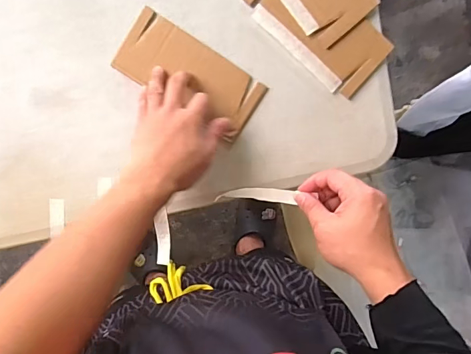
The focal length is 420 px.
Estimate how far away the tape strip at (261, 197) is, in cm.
50.9
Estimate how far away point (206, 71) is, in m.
0.519
